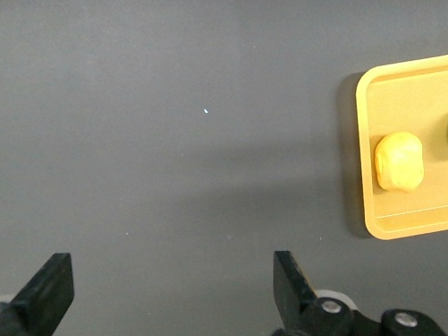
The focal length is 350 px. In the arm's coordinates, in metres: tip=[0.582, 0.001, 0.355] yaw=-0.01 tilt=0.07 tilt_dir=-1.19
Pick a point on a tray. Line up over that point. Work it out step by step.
Tray: at (367, 194)
Where the gripper would land: (183, 149)
Error right in the picture ≈ 0.277 m
Error up in the picture ≈ -0.074 m
Picture right, in the arm's axes = (cos(yaw), sin(yaw)) = (cos(-0.01), sin(-0.01)) = (1.000, -0.010)
Picture up, in the arm's axes = (-sin(yaw), cos(yaw)) = (0.010, 1.000)
Move = error right × picture right + error up × picture up = 0.277 × (1.000, -0.010) + (-0.074) × (0.010, 1.000) = (0.276, -0.077) m
Goal = tip + move = (0.582, 0.001) + (0.276, -0.077) = (0.858, -0.076) m
Length of the move = √(0.276² + (-0.077)²) = 0.287 m
Lined up already (within 0.02 m)? 0.287 ≥ 0.02, so no
